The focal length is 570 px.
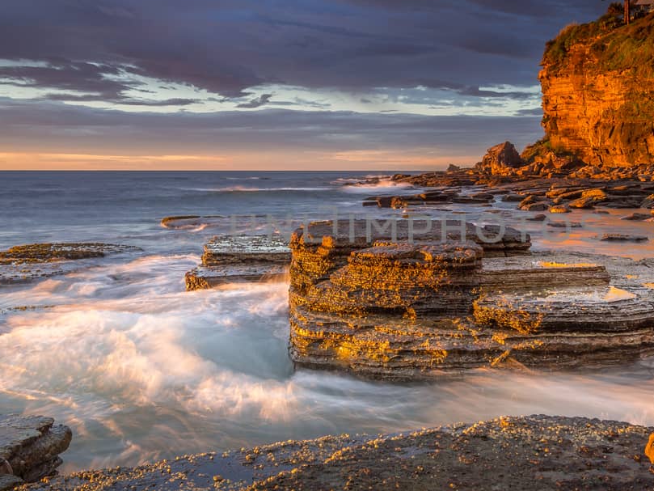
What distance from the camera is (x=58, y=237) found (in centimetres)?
1979

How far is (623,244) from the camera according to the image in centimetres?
1075

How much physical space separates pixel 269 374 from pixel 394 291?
4.79 ft

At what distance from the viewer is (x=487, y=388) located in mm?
4712

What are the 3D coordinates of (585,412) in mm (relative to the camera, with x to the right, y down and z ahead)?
(2047, 1315, 4288)

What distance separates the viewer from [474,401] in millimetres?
4610

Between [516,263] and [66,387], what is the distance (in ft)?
15.1

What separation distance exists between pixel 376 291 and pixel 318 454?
2.69 m

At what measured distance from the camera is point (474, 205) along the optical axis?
82.6ft

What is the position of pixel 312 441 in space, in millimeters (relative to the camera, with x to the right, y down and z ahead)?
(-59, 1118, 3366)

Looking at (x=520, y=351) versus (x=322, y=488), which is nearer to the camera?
(x=322, y=488)

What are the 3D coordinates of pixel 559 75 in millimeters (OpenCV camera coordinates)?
(19943, -14544, 45970)

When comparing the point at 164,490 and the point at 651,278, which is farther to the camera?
the point at 651,278

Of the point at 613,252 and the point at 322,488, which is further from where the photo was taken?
the point at 613,252

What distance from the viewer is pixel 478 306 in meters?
5.19

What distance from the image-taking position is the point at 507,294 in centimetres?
541

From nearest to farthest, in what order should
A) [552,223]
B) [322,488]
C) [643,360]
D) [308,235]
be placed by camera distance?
[322,488] < [643,360] < [308,235] < [552,223]

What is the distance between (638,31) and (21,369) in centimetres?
4763

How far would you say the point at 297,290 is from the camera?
700 centimetres

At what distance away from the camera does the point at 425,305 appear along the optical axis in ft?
18.0

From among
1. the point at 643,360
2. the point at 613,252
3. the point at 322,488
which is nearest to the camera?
the point at 322,488

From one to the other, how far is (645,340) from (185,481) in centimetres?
387

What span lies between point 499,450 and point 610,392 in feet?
7.22
